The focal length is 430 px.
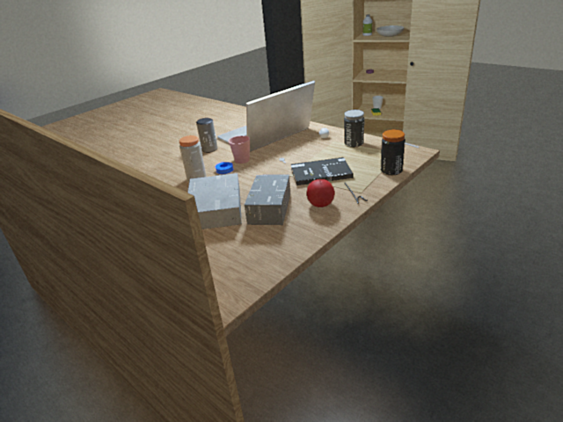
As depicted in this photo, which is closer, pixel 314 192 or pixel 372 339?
pixel 314 192

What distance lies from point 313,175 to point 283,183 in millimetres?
166

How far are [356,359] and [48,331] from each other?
1.440m

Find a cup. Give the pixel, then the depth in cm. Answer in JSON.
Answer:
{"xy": [240, 149], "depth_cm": 151.4}

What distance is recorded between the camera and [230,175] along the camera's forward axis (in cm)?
135.0

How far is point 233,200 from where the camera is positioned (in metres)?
1.213

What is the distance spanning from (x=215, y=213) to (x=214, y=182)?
0.165 meters

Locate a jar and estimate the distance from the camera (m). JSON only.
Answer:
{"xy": [392, 152], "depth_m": 1.332}

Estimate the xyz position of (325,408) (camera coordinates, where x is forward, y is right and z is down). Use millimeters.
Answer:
(1580, 164, 730)

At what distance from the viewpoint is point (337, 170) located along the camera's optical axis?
4.612 ft

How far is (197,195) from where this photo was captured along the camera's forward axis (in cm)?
125.6

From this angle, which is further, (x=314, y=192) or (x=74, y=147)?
(x=314, y=192)

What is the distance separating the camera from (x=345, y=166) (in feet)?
4.667

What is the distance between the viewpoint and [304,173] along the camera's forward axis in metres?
1.404

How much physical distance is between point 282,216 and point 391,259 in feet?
4.080

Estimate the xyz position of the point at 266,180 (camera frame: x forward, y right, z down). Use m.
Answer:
(1.281, -0.043, -0.091)

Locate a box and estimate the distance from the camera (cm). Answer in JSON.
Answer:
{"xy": [217, 200], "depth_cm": 122.0}

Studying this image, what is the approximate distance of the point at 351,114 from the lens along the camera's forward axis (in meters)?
1.537

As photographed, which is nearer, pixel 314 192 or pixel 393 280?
pixel 314 192

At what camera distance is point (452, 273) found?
7.000 ft
